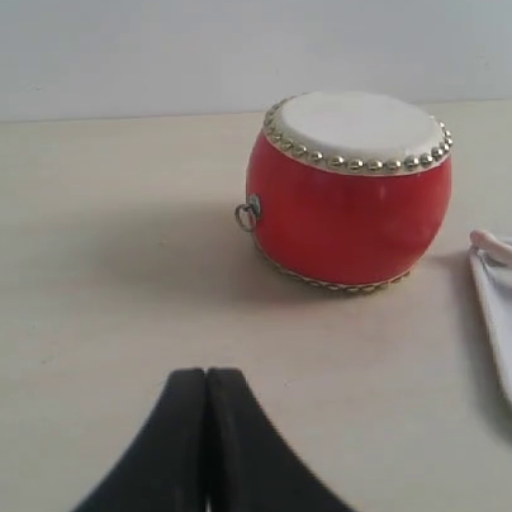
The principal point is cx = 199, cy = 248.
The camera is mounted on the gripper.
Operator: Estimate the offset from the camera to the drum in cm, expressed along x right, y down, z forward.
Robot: (8.9, -4.5, 37.2)
